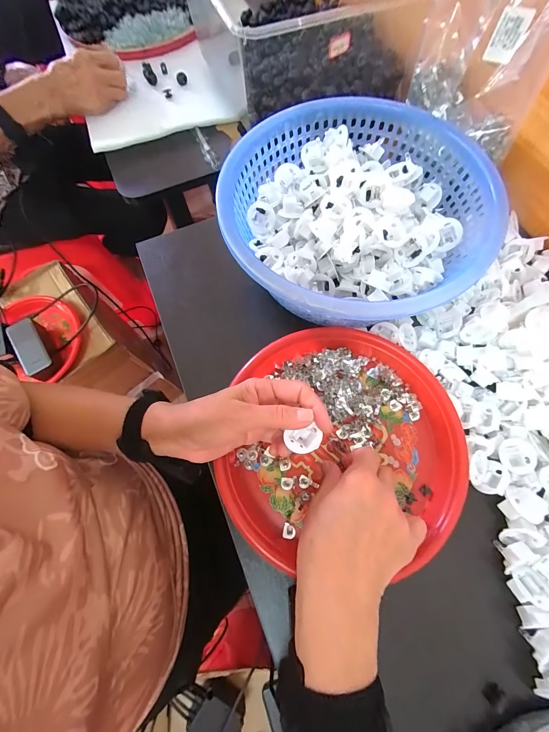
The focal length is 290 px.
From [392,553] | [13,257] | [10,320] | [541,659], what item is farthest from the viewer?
[13,257]

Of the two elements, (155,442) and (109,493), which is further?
(109,493)

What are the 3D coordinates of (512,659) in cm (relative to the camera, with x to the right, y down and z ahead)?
(21.1, 26.0, 25.8)

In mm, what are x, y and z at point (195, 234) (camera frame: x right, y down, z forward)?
(-110, -183, 406)

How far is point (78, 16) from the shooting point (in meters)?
0.533

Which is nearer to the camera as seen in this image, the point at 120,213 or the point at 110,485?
the point at 110,485

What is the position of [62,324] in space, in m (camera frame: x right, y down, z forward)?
(-0.486, -0.096, 0.668)

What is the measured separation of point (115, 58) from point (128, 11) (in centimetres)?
16.7

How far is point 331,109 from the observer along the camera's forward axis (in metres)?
0.344

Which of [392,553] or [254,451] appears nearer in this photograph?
[392,553]

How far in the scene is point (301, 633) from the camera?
0.572ft

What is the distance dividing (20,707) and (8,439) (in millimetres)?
168

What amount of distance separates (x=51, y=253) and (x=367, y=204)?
2.705 feet

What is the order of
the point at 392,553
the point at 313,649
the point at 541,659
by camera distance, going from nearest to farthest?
the point at 313,649 → the point at 392,553 → the point at 541,659

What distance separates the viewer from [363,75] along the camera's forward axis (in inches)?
18.28

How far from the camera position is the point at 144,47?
20.80 inches

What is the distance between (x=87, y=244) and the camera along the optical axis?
80.9 centimetres

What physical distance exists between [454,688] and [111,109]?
33.94 inches

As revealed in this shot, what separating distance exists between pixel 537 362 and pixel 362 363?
6.59 inches

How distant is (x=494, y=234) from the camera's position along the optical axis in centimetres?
27.0

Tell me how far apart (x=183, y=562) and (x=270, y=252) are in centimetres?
36.9

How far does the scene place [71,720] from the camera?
18.7cm

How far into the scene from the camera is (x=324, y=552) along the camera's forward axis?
0.195m
